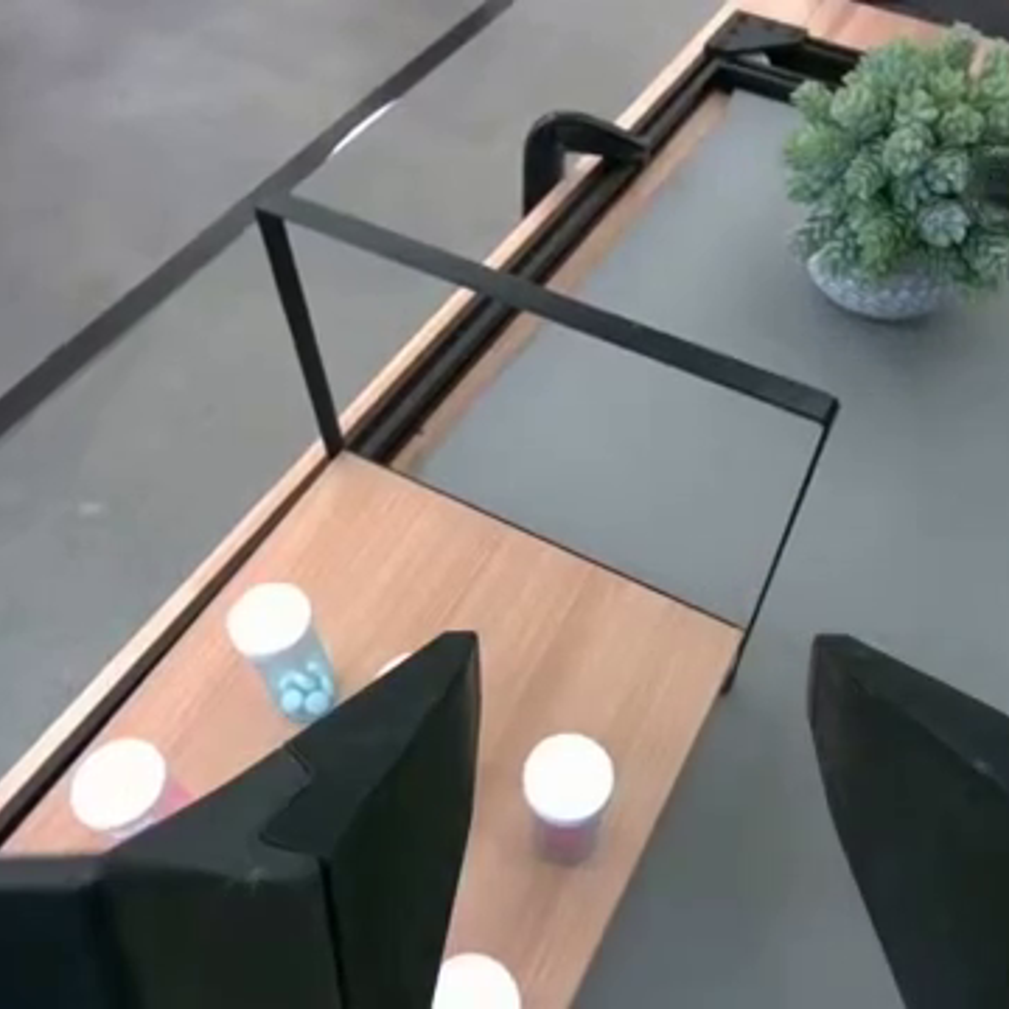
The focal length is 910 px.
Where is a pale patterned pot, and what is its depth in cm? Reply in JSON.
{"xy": [898, 298], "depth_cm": 49.4}
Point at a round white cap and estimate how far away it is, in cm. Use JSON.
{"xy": [119, 780], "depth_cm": 26.3}
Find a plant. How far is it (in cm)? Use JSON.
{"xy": [934, 107], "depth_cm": 43.2}
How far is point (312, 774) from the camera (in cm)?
7.0
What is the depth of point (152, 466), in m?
1.505
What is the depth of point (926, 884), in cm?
7.8
